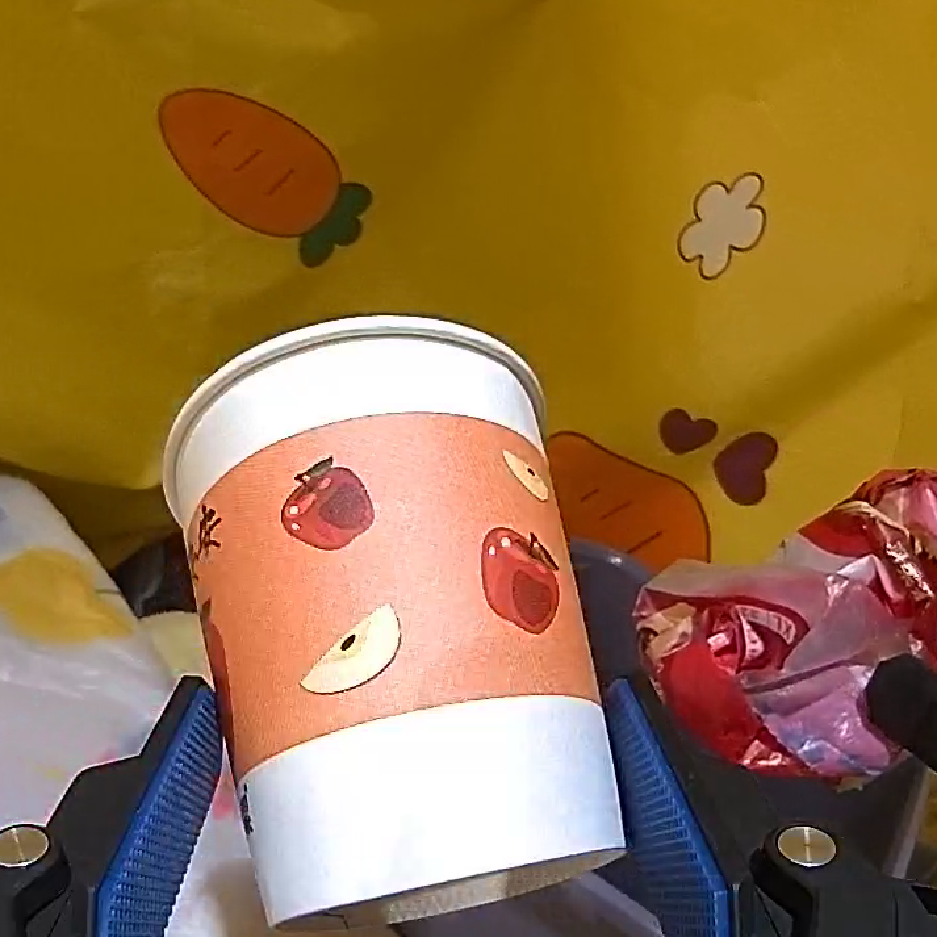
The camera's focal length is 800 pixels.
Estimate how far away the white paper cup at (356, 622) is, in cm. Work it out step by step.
True span ~ 5.3 cm
Edges: (209, 652), (574, 579)
Span in the image = sqrt((574 - 209)**2 + (652 - 579)**2) = 372 px
Depth = focal length * true span / span in the image = 800 * 5.3 / 372 = 11.4 cm
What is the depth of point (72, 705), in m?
0.308
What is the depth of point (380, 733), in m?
0.092
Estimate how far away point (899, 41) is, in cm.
33.8
